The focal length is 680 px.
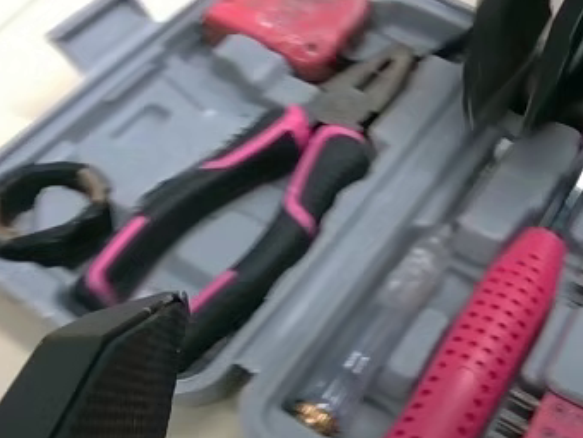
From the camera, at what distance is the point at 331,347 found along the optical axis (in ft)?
0.64

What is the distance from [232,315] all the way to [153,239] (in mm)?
42

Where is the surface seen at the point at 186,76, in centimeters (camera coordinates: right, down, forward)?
(-4.3, -5.9, 28.9)

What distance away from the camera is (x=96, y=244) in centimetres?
23.4

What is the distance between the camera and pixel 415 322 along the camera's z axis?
7.96 inches

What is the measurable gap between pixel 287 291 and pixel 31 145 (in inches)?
4.60

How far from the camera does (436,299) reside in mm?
208

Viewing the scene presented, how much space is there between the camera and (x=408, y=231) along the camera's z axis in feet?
0.71

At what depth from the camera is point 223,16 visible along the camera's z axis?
0.29 meters

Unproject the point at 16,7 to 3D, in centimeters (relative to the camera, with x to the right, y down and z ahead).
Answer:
(-14.4, -11.1, 37.9)

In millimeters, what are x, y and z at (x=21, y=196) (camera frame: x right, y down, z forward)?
(-93, -7, 246)

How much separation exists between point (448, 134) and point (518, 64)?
34 millimetres

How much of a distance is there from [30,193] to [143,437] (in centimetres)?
18.2

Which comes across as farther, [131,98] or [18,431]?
[131,98]

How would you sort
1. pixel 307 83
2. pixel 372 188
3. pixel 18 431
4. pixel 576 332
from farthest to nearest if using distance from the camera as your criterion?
pixel 307 83, pixel 372 188, pixel 576 332, pixel 18 431

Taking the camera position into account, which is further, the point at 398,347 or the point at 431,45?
the point at 431,45

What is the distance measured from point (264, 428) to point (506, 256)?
3.59 inches

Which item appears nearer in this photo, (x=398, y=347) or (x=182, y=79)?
(x=398, y=347)

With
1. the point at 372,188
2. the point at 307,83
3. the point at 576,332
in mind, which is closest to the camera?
the point at 576,332

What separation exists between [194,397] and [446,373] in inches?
2.88

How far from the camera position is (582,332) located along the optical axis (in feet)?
0.62

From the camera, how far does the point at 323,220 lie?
0.23m

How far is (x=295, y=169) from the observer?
0.812 feet
